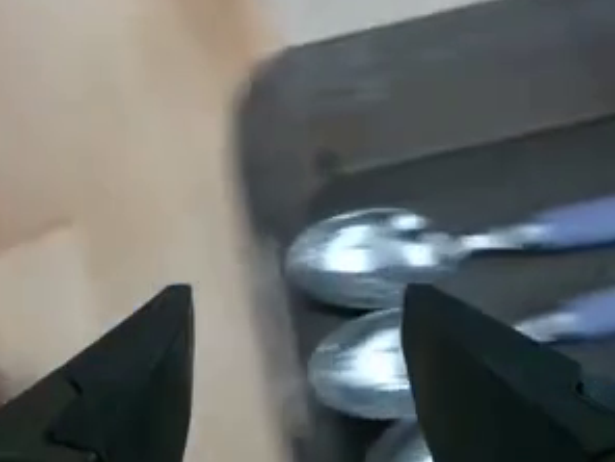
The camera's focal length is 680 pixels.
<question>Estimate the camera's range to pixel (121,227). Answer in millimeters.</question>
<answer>257 mm</answer>
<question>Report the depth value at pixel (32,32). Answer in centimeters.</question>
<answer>28.6 cm</answer>
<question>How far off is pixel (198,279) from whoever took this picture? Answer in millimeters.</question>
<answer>249 mm</answer>
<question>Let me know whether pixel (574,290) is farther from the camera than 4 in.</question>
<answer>yes</answer>
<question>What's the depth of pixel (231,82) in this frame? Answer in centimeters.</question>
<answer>27.1 cm</answer>
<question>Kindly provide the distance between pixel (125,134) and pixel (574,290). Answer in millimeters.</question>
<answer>176 mm</answer>
